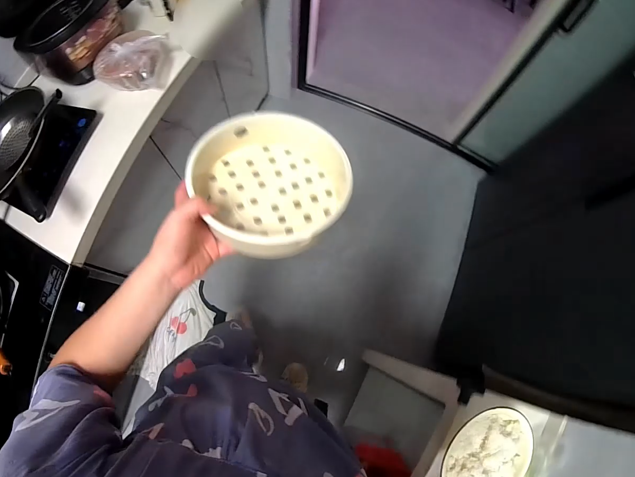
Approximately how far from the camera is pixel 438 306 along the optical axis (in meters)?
1.39

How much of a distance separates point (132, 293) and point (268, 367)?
1.24 metres

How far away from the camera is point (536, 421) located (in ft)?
1.58

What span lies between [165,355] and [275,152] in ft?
3.76

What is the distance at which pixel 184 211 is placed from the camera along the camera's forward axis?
1.068ft

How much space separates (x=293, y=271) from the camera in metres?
1.41

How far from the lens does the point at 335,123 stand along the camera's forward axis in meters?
1.52

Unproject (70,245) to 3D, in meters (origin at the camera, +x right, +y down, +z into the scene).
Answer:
(-0.528, 0.004, 0.555)

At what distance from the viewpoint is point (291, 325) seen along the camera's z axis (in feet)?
4.57

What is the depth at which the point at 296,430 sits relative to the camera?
1.076ft

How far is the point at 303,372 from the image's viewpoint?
4.197 ft

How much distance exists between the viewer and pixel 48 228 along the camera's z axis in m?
0.55

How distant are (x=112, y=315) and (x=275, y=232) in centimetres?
22.8

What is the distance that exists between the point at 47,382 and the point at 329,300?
4.040ft

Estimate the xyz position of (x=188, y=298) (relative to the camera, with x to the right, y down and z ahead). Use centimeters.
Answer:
(-55.8, 25.5, 131.6)

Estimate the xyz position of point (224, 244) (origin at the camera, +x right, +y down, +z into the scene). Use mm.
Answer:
(-118, 7, 406)

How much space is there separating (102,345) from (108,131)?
584 millimetres
